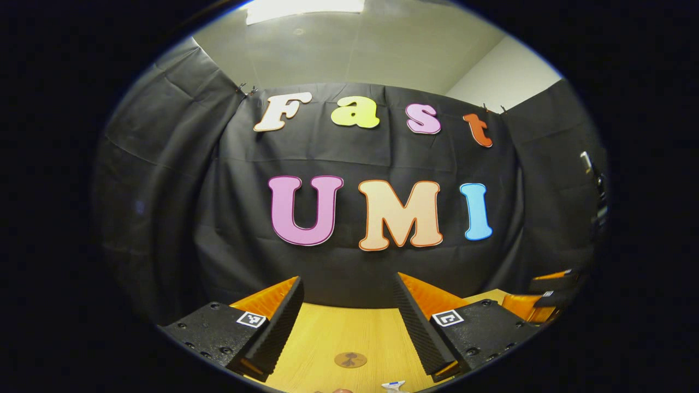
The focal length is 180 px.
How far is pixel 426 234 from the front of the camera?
24.66 inches

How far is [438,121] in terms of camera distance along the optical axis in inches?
30.02

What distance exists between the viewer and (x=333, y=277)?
622mm

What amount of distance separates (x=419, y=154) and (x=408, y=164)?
0.279 feet

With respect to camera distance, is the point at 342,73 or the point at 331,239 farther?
the point at 342,73

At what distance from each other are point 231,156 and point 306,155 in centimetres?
39.7

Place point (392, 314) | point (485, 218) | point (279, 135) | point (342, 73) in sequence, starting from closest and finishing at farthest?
point (392, 314)
point (485, 218)
point (279, 135)
point (342, 73)

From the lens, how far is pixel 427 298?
0.096m

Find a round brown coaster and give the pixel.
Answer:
[350, 359]

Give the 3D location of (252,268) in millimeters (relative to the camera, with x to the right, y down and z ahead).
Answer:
(-416, 332, 616)

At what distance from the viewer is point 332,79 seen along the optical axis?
184.3 cm

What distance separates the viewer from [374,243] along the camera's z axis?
63.0 centimetres

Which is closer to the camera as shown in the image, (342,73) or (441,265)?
(441,265)

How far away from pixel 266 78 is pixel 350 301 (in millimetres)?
2842

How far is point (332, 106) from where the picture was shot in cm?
79.3

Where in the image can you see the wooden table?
(327, 333)

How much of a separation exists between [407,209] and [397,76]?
224.5cm

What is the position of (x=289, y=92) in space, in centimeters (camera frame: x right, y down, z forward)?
(-36.9, -76.0, 84.9)

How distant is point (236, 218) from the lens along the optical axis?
0.640m
